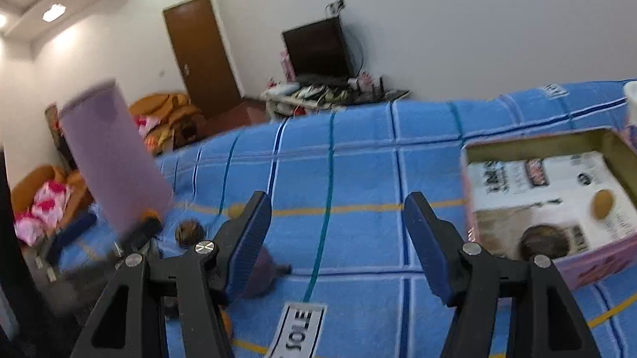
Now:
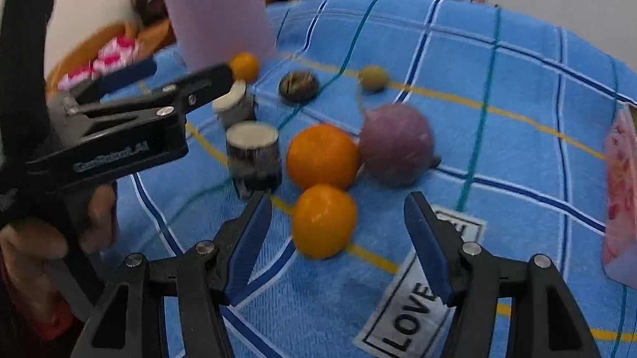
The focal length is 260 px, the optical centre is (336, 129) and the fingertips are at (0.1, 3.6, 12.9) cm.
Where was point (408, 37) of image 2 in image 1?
[262, 168]
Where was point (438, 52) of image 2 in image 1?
[286, 175]
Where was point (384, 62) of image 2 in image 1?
[247, 196]
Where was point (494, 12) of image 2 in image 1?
[329, 119]
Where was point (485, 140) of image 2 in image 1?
[328, 239]
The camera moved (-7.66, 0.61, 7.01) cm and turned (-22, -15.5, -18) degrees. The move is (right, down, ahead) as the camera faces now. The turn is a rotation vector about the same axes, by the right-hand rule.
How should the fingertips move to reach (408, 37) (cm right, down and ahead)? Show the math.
Match in image 1: (262, 168)
Lens distortion: too large to triangulate
Depth by eye ~ 26.4 cm
Right of the camera ~ 7.8 cm
Down from the camera ~ -10.0 cm
Offset = (right, down, depth) - fingertips = (7.8, -10.0, 26.4) - (0.1, 3.6, 12.9) = (7.7, -13.6, 13.5) cm
Between the fingers? no
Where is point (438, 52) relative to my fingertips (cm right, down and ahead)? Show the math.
Match in image 1: (286, 175)
Lens distortion: too large to triangulate
Depth by eye ~ 24.5 cm
Right of the camera ~ 10.5 cm
Down from the camera ~ -7.8 cm
Offset = (right, down, depth) - fingertips = (10.5, -7.8, 24.5) - (0.1, 3.6, 12.9) = (10.4, -11.4, 11.6) cm
Between the fingers? no
